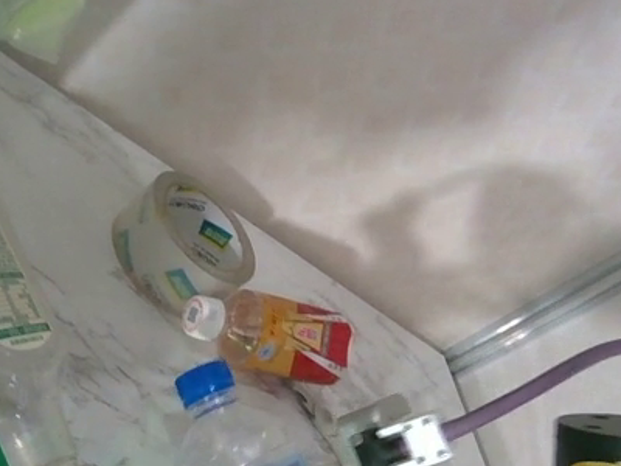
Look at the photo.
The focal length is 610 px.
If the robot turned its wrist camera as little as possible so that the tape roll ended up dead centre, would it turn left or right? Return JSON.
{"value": "left"}
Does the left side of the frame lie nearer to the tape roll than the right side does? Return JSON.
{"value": "yes"}
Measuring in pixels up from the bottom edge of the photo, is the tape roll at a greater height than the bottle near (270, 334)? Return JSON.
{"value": "yes"}
